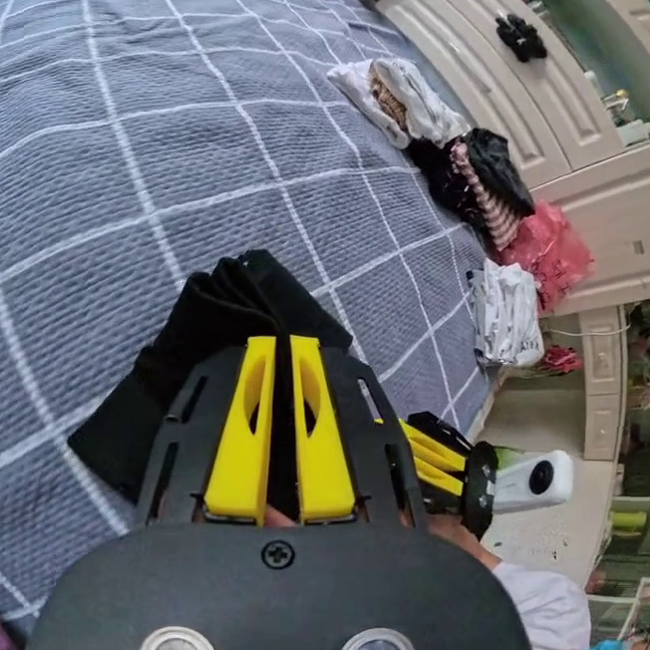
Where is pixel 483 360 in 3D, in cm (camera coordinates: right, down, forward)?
(36.9, 7.6, 59.9)

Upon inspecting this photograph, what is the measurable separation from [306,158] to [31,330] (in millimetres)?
420

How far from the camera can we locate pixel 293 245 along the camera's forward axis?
1.162 ft

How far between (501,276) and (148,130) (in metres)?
0.731

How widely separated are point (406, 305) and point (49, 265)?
49.1cm

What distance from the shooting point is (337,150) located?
42.9 centimetres

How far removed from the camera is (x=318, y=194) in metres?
0.390

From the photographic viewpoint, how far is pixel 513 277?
58.9 centimetres

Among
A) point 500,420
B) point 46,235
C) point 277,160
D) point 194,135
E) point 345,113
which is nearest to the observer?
point 46,235

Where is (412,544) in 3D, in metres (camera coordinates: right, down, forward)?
(0.021, 0.047, 0.048)

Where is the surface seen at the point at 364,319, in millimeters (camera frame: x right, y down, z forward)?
(57, -8, 407)

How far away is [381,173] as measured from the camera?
0.486m

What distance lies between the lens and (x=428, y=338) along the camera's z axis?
497mm

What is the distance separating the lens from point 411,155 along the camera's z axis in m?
0.575

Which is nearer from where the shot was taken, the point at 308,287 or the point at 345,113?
the point at 308,287

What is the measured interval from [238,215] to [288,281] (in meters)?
0.108

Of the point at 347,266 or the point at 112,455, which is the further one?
the point at 347,266

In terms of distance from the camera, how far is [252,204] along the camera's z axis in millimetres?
327

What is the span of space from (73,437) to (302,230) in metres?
0.356

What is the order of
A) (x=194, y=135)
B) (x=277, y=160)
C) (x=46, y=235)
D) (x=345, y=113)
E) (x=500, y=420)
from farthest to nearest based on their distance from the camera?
1. (x=500, y=420)
2. (x=345, y=113)
3. (x=277, y=160)
4. (x=194, y=135)
5. (x=46, y=235)

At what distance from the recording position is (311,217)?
37.7 cm

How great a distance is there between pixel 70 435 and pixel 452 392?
0.605m
